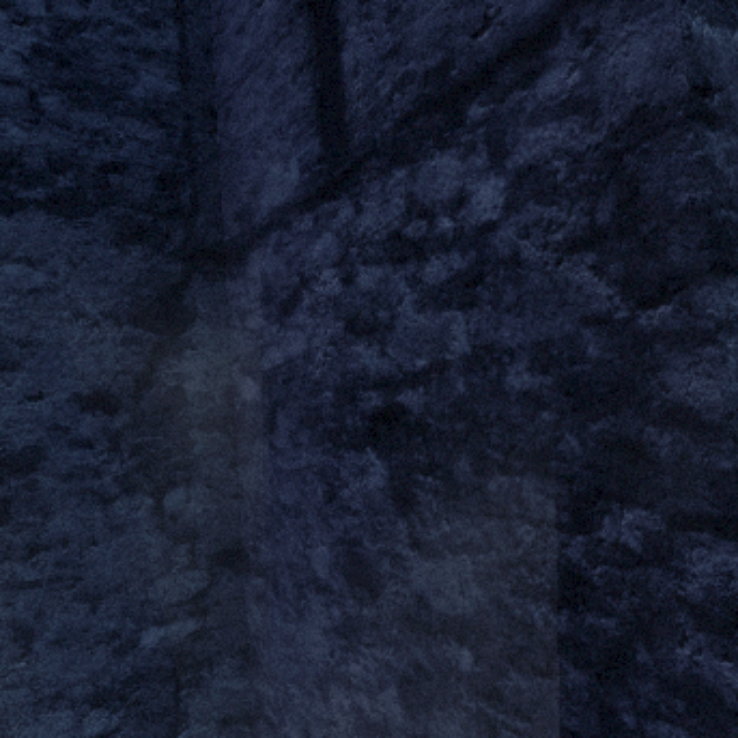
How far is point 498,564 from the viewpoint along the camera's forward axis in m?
1.98

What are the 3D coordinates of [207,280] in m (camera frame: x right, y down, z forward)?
(-0.85, -0.46, 3.54)

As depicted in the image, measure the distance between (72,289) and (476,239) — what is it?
2.04m

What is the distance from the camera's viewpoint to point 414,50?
89.3 inches

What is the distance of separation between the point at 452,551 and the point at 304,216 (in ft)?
4.97

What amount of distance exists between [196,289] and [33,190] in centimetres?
89

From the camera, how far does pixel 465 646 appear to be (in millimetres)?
2094

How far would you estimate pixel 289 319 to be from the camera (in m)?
3.01

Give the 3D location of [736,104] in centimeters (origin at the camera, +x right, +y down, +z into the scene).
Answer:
(81, -59, 161)

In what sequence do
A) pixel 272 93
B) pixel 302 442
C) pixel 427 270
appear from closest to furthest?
pixel 427 270
pixel 302 442
pixel 272 93

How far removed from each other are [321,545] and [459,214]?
4.76 feet

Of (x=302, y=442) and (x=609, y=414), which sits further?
(x=302, y=442)

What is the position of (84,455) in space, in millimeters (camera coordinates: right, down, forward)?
(-1326, 401, 3098)

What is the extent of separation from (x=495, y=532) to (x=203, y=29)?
10.3 feet

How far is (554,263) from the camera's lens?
1.81 m

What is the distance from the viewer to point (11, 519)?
2892 mm

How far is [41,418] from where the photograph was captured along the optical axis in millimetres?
3011

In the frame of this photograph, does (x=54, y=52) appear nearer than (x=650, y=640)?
No

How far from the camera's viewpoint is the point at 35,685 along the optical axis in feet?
9.41

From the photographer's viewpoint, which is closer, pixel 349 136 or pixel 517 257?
pixel 517 257

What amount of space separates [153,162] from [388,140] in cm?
161

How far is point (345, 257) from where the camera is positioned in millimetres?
2626

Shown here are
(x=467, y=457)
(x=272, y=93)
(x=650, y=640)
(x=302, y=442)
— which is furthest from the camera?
(x=272, y=93)
